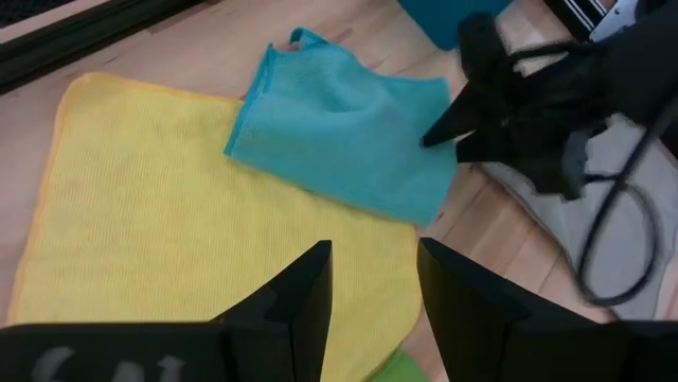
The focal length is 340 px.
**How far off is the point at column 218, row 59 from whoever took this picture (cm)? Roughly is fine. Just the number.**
31

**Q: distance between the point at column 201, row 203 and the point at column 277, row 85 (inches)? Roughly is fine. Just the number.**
5

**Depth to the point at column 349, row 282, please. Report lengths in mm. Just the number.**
301

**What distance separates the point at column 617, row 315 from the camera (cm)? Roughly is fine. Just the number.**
40

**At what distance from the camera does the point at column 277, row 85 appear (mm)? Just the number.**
300

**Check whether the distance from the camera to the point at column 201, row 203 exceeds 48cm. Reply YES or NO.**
NO

